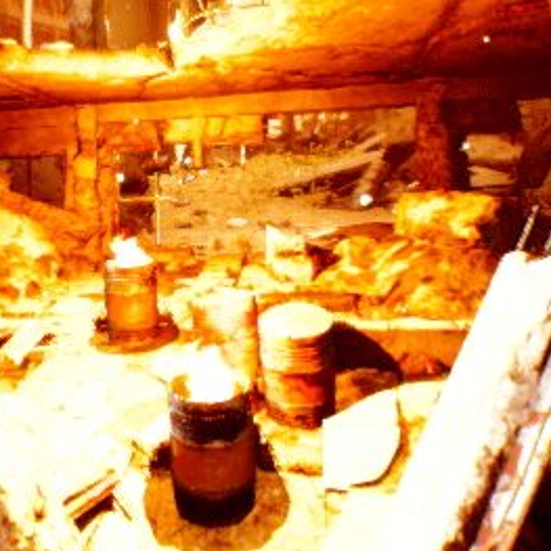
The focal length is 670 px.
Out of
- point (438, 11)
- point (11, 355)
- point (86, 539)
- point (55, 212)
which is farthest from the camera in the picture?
point (55, 212)

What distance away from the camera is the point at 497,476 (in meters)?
2.31

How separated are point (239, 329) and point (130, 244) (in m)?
5.79

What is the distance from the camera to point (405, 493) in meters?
2.56

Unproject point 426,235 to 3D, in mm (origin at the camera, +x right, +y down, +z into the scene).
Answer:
(1547, -486, 7623)

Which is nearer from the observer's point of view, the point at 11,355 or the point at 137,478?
the point at 137,478

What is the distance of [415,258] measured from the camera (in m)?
7.66

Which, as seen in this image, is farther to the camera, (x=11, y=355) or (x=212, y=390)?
(x=11, y=355)

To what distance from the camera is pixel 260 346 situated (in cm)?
530

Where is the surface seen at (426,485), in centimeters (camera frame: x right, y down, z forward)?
(47, 67, 248)

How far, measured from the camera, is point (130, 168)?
13.6 m

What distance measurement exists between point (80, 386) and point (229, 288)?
2.38 m

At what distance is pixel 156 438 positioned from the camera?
5.12m

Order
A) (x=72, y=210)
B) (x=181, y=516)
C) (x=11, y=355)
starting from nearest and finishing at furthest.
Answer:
(x=181, y=516)
(x=11, y=355)
(x=72, y=210)

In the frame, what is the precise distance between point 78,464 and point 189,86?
594 cm

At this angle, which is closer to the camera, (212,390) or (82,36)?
(212,390)

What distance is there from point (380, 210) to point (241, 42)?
7716mm

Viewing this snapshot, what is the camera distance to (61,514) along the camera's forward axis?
143 inches

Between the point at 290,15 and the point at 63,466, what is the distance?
13.7ft

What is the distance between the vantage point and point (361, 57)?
783 centimetres

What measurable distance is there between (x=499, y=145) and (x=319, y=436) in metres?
12.2

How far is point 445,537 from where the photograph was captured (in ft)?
7.53

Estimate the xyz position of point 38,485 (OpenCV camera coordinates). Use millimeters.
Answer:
(-1296, 1112, 3635)
